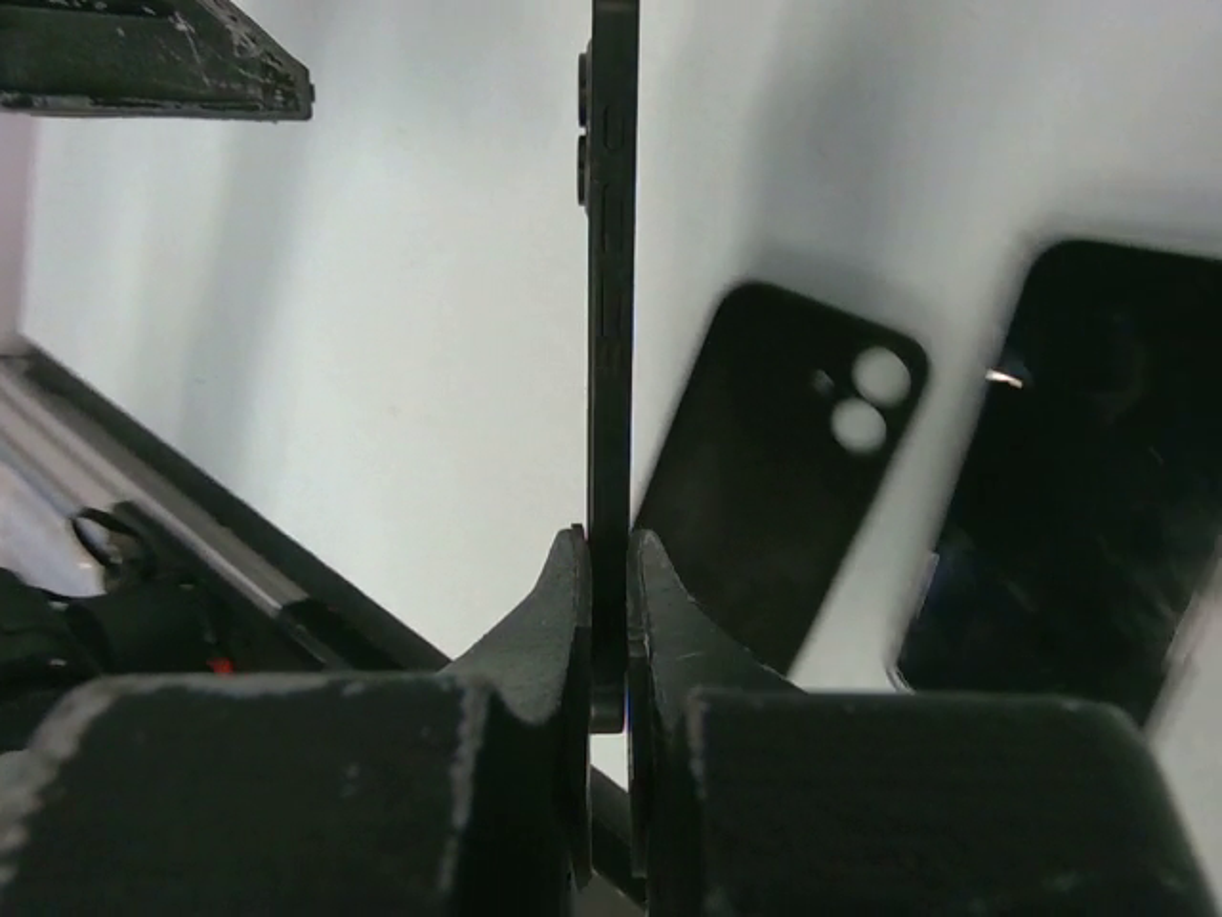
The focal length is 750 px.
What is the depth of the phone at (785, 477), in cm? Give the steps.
True size: about 7.4 cm
Edge pixels: (673, 424), (863, 514)
Apparent size = sqrt((863 - 673)^2 + (514 - 424)^2) = 210 px
Depth = focal length * true size / apparent size = 750 * 7.4 / 210 = 26.4 cm
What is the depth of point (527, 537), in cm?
32.1
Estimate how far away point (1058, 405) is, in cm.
20.9
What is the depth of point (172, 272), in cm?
43.1
